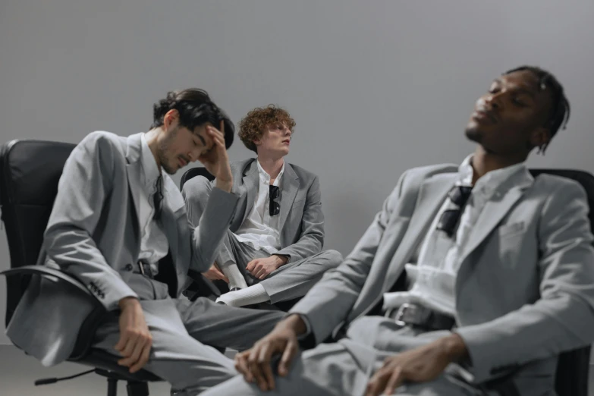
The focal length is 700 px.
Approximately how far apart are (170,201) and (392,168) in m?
2.35

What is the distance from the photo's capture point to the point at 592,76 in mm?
4500

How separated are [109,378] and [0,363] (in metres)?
2.27

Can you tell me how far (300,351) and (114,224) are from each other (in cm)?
91

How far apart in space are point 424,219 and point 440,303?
0.24 metres

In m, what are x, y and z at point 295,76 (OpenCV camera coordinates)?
(-0.01, -0.84, 4.82)

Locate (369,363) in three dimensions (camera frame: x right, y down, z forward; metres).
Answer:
(0.17, 0.38, 1.62)

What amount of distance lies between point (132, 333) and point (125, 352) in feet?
0.21

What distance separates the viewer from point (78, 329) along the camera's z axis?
6.95 feet

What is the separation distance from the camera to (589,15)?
14.7 feet

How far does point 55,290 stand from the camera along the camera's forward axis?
220 centimetres

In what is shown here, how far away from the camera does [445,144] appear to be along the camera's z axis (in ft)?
15.1

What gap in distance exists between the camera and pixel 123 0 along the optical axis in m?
4.93

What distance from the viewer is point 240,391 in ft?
5.19

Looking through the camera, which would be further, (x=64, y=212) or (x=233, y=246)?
(x=233, y=246)

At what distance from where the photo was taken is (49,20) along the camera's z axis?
4957 mm

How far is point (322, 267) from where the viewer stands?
3496mm

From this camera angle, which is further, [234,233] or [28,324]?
[234,233]

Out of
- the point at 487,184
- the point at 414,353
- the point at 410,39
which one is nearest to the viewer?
the point at 414,353

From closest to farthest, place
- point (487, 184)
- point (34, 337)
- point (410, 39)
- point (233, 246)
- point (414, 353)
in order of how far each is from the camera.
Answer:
point (414, 353)
point (487, 184)
point (34, 337)
point (233, 246)
point (410, 39)

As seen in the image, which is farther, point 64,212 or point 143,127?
point 143,127

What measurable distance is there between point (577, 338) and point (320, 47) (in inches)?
139

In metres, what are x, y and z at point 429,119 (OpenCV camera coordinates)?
(0.87, -0.52, 4.63)
